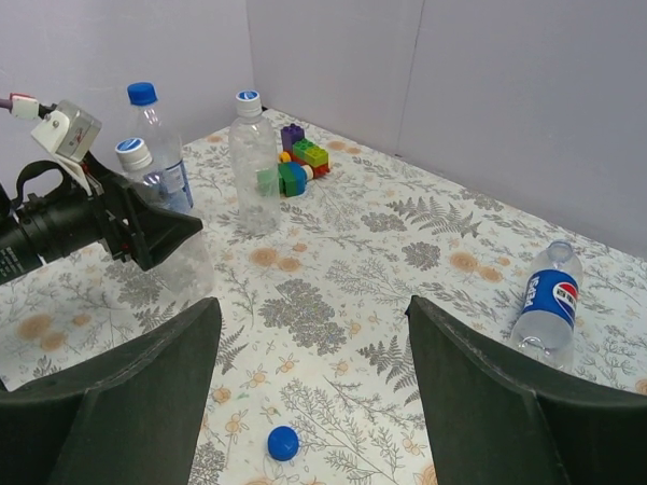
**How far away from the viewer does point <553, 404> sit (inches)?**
Roughly 2.4 inches.

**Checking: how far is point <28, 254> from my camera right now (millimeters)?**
Roughly 370 millimeters.

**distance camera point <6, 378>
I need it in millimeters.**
Roughly 459 millimeters.

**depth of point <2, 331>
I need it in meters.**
Roughly 0.509 meters.

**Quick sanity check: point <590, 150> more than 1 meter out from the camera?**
No.

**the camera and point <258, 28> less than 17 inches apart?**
No.

